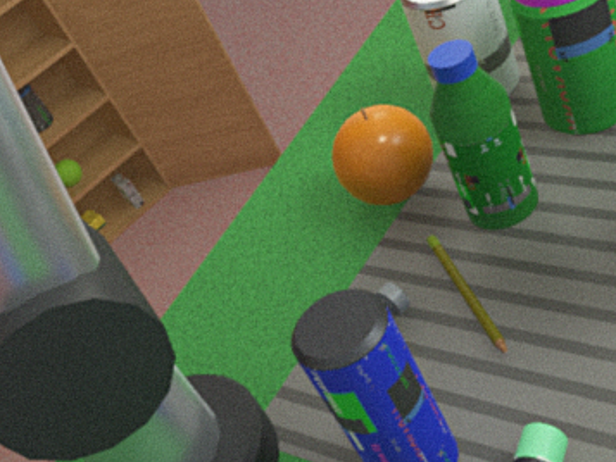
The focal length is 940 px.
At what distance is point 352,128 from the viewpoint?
71.1cm

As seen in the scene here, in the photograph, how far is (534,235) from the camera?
0.656 meters

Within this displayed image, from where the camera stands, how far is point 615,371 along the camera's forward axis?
0.547 meters

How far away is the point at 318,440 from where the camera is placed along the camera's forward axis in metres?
0.602

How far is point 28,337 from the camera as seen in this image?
46.0cm

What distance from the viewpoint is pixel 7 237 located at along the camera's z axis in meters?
0.450

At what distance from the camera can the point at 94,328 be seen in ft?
1.555
